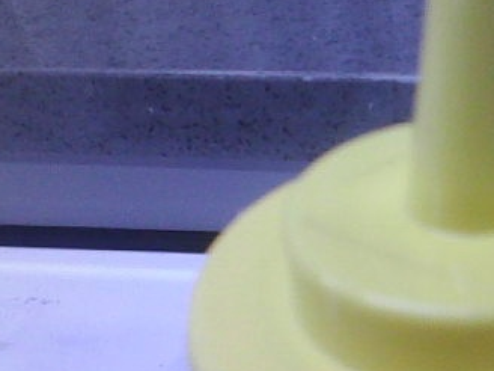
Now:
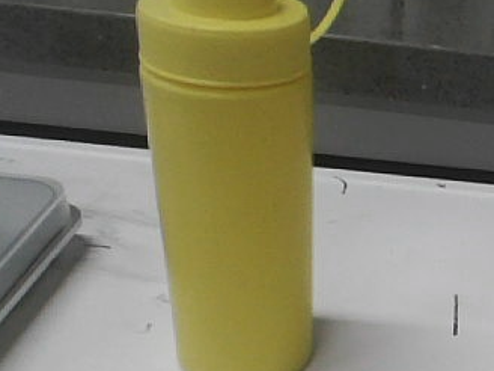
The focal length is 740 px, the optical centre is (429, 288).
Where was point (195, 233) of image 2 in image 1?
out of view
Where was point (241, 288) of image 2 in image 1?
out of view
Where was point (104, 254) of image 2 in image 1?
out of view
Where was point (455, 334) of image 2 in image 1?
out of view
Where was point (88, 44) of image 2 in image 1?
[134, 121]
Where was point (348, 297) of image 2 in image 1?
out of view
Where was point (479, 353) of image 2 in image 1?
out of view
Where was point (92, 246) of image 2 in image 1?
out of view
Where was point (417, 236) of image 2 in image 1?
out of view
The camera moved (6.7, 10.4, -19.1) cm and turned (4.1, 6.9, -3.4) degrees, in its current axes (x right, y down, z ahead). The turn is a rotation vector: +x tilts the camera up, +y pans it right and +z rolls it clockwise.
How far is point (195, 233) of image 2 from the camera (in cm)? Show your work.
In image 1: out of view, so can't triangulate
Estimated depth ≈ 28.8 cm
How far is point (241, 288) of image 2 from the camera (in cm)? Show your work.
In image 1: out of view, so can't triangulate
Estimated depth ≈ 30.0 cm
